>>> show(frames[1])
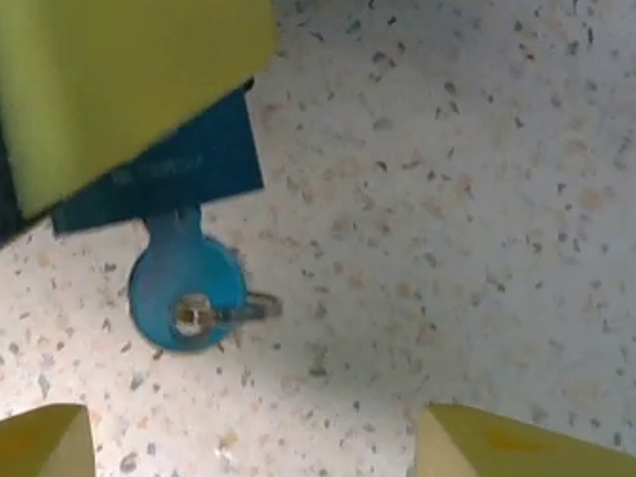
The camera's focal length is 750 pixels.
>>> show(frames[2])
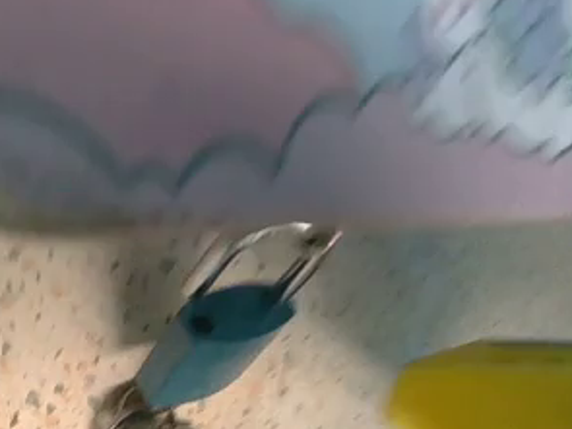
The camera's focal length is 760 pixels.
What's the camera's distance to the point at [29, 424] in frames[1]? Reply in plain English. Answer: The point at [29, 424] in frames[1] appears at a camera distance of 84 millimeters.
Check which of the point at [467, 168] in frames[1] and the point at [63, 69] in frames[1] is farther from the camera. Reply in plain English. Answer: Ranking the point at [467, 168] in frames[1] and the point at [63, 69] in frames[1] by depth, the farther comes out as the point at [467, 168] in frames[1].
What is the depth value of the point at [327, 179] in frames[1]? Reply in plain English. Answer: The point at [327, 179] in frames[1] is at a depth of 149 millimeters.
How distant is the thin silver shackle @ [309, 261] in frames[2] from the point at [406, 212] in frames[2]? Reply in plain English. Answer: The vector from the point at [406, 212] in frames[2] to the thin silver shackle @ [309, 261] in frames[2] has a length of 111 millimeters.
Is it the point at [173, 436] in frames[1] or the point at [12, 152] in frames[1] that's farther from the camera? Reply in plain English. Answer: Between the point at [173, 436] in frames[1] and the point at [12, 152] in frames[1], the object deeper in the scene is the point at [173, 436] in frames[1].
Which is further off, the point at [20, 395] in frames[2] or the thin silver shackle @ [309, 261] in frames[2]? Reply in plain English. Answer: When the point at [20, 395] in frames[2] and the thin silver shackle @ [309, 261] in frames[2] are compared by camera distance, the farther is the thin silver shackle @ [309, 261] in frames[2].
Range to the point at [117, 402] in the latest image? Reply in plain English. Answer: The distance from the camera to the point at [117, 402] in the latest image comes out to 150 millimeters.
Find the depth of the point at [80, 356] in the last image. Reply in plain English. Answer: Seen from the camera, the point at [80, 356] in the last image lies at a depth of 141 millimeters.
